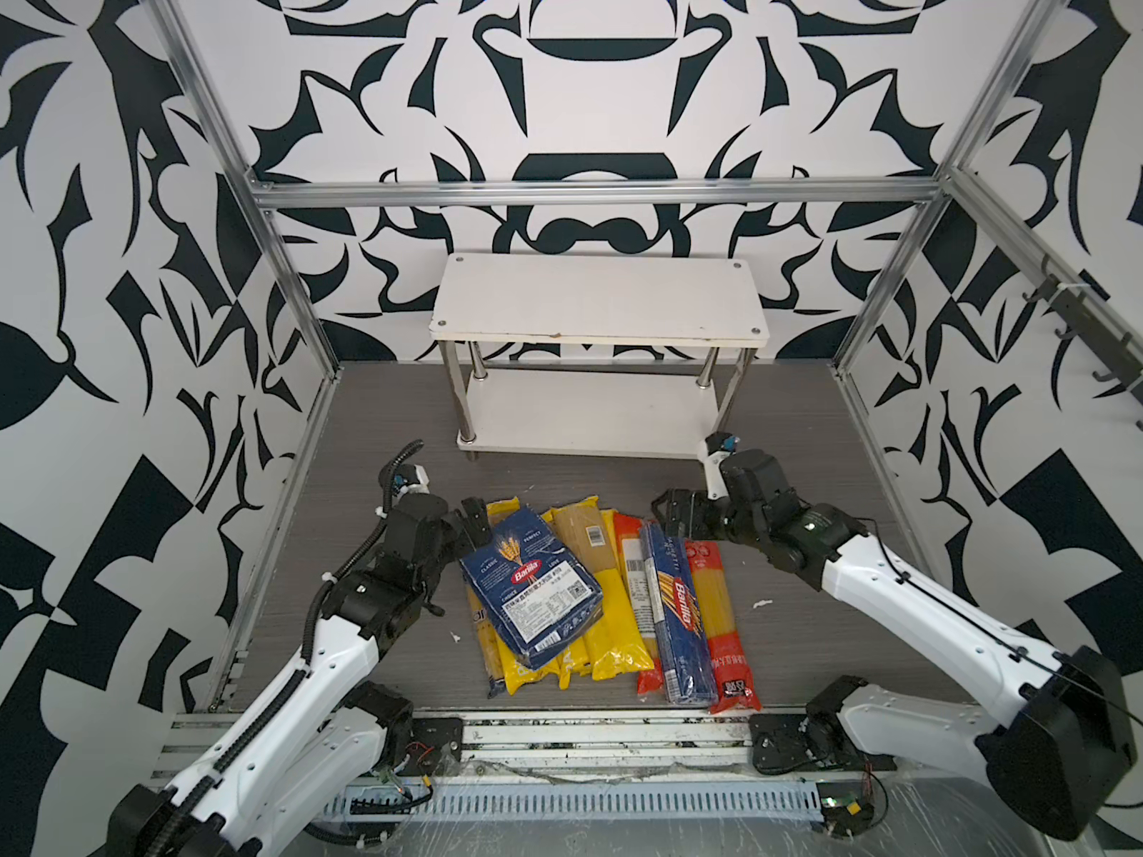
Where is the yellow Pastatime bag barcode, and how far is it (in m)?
(619, 645), 0.778 m
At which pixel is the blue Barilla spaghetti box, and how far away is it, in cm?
(682, 625), 80.4 cm
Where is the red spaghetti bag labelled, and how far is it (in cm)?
(635, 535), 91.8 cm
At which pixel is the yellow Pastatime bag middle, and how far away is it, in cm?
(578, 658), 79.0 cm
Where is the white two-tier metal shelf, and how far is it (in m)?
(624, 356), 1.269 m
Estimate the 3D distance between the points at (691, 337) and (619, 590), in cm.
40.3
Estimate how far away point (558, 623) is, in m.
0.743
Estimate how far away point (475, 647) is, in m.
0.827
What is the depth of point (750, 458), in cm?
62.4
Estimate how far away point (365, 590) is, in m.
0.566
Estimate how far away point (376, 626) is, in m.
0.535
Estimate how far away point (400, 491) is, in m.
0.681
